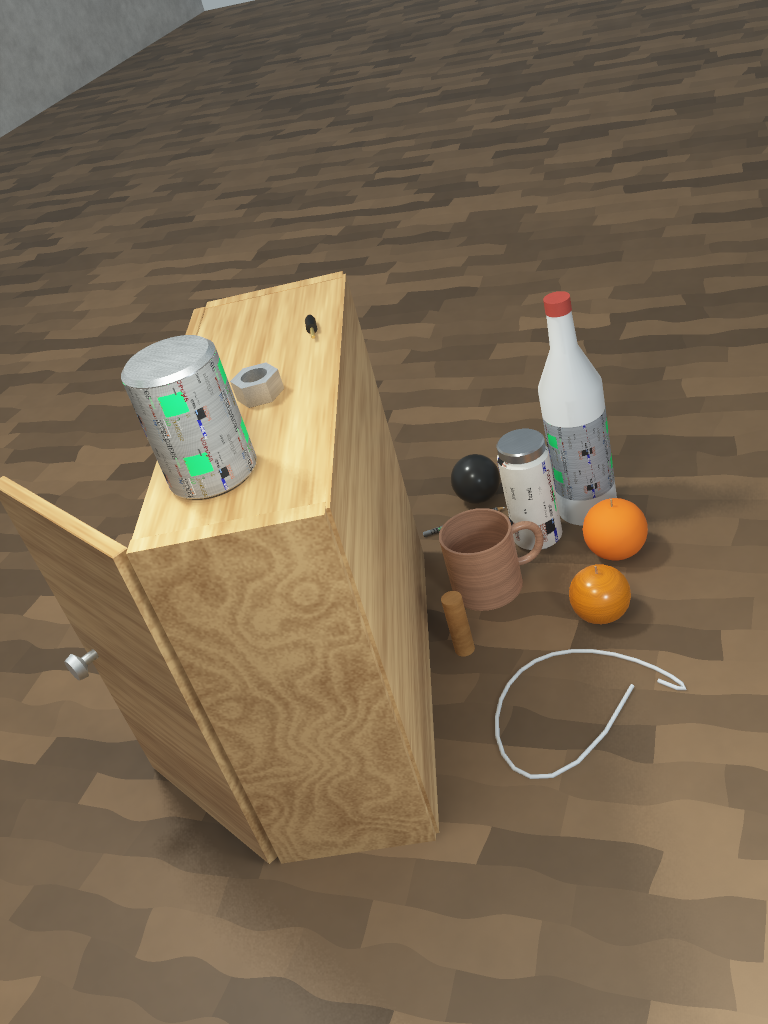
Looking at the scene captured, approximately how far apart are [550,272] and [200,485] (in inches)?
50.30

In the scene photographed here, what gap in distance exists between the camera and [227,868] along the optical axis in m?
1.003

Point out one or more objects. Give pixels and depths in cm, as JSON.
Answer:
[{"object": "ball", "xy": [475, 478], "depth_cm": 133.8}]

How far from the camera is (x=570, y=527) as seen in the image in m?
1.295

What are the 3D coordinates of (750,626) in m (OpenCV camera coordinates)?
(0.394, 0.123, 1.092)

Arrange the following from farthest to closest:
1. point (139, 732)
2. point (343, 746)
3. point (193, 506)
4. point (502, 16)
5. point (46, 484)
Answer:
point (502, 16)
point (46, 484)
point (139, 732)
point (343, 746)
point (193, 506)

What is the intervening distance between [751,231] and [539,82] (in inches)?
51.37

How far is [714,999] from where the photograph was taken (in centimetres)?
79.6

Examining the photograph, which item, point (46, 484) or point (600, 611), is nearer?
point (600, 611)

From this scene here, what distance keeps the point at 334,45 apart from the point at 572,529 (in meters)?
3.278

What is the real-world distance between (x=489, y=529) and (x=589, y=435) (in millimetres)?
164

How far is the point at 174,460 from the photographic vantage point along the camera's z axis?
773mm

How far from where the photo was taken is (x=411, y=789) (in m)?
0.927

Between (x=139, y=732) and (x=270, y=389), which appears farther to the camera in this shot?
(x=139, y=732)

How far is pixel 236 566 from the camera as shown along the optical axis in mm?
770

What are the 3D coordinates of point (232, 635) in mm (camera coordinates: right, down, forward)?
(-121, 99, 812)

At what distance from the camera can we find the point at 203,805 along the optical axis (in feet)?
3.460

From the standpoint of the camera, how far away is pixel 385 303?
196.4 cm
